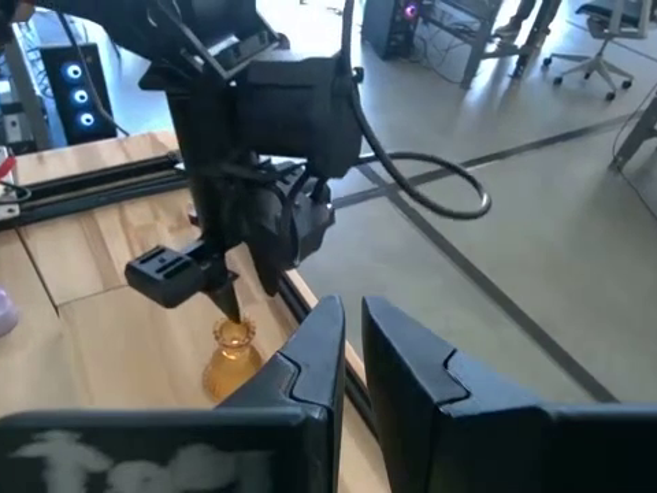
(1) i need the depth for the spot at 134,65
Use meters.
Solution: 2.971 m from the camera.
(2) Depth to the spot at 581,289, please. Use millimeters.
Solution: Looks like 1920 mm.
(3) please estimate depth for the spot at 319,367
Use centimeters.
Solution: Around 7.0 cm.
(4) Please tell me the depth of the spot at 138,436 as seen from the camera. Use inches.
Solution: Estimated at 1.3 in.
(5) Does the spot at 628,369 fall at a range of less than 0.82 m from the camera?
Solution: no
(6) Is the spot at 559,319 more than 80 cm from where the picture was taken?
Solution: yes
